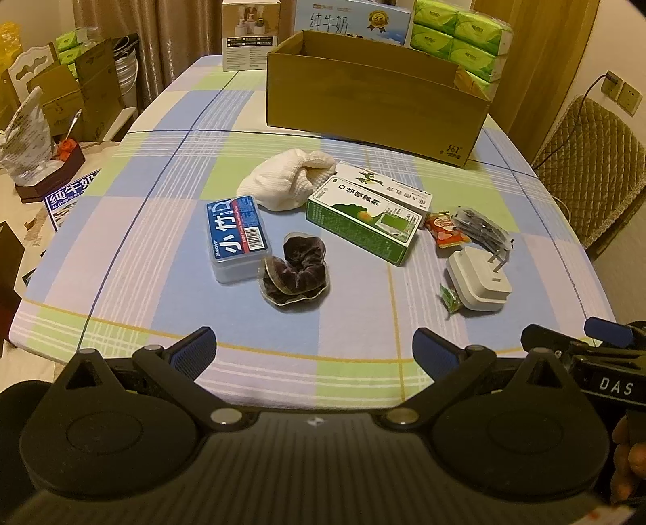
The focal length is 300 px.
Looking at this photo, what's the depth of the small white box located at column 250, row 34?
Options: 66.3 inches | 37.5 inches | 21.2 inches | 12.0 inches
21.2 inches
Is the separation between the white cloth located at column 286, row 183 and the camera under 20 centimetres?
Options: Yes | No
No
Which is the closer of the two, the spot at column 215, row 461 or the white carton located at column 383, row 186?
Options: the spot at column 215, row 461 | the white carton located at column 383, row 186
the spot at column 215, row 461
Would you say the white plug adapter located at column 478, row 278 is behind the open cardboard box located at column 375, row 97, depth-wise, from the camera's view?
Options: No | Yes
No
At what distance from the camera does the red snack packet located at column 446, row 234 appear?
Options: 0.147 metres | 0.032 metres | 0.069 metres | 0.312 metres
0.312 metres
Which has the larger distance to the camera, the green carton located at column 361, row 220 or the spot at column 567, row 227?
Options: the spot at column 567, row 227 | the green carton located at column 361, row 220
the spot at column 567, row 227
